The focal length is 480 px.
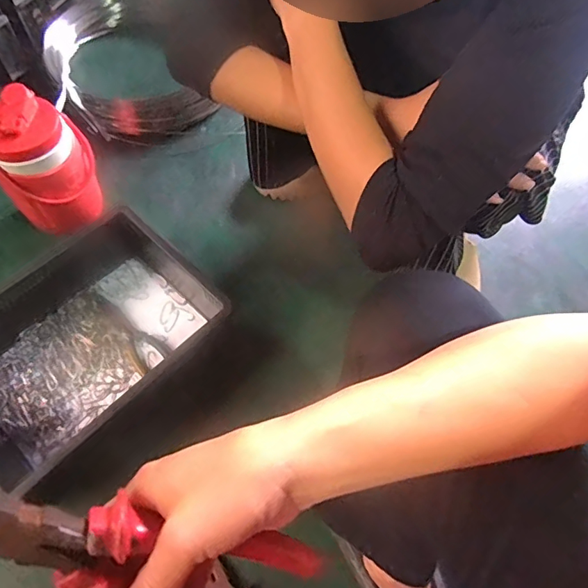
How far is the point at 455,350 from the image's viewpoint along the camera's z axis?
10.86 inches

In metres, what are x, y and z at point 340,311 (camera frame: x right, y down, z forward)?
(0.074, 0.026, 0.765)

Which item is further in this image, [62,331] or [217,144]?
[217,144]

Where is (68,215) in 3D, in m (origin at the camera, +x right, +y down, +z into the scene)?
(-0.362, -0.127, 0.778)

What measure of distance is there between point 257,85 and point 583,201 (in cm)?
72.6

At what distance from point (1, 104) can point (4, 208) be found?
20.4 centimetres

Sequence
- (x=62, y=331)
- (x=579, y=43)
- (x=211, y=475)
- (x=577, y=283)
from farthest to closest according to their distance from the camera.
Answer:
(x=577, y=283) → (x=62, y=331) → (x=579, y=43) → (x=211, y=475)

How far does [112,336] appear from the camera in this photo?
2.409 feet

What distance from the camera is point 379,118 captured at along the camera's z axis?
17.03 inches

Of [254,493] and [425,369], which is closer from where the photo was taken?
[254,493]

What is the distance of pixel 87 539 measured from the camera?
22.4cm

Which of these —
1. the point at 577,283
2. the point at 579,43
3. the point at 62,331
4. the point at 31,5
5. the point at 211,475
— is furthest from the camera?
the point at 31,5

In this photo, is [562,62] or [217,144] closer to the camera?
[562,62]

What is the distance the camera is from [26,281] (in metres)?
0.731

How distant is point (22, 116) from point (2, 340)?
31.8 centimetres

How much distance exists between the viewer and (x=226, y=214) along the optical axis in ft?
2.811

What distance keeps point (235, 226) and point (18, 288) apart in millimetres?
346

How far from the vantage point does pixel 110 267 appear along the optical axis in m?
0.804

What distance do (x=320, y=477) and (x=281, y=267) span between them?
58.2cm

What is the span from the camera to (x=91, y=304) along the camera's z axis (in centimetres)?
76.1

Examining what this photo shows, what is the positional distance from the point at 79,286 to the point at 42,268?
6.0 centimetres

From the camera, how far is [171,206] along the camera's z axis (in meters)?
0.857

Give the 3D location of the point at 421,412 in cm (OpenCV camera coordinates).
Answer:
(6.7, 6.1, 25.2)
